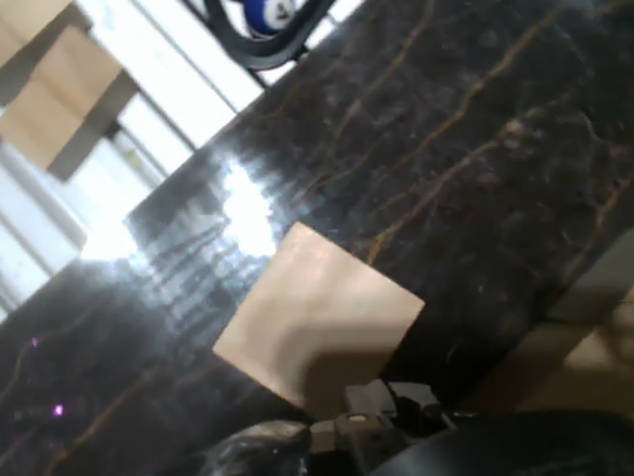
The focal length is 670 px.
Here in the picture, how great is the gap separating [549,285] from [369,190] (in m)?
0.094

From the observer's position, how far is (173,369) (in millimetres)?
307

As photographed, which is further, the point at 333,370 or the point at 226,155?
the point at 226,155

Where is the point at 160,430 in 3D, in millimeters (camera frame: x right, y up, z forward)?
(-72, -88, 304)

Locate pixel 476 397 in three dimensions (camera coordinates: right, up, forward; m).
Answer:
(0.070, -0.070, 0.303)

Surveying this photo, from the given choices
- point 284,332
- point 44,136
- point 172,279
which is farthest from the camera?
point 172,279

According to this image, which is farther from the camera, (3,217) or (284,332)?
(3,217)

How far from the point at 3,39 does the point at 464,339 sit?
0.247 meters

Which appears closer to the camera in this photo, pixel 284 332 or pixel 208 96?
pixel 284 332

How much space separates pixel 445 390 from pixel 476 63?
154 millimetres

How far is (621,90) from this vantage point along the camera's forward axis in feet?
1.086

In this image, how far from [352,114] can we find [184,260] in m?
0.105

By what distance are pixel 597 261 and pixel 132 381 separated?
0.221 metres

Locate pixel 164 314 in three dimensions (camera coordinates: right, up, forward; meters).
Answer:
(-0.071, -0.035, 0.309)

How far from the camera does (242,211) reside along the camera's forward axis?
0.315m

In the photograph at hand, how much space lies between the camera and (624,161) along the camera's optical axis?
328mm

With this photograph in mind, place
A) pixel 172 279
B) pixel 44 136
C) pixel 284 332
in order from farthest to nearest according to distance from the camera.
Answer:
pixel 172 279
pixel 44 136
pixel 284 332

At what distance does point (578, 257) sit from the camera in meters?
0.323

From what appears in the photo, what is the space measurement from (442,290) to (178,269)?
12.3cm

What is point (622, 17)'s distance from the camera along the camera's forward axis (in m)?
0.334

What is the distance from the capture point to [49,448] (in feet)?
0.985

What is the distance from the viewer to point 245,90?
0.324m

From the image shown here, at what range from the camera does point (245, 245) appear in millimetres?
314
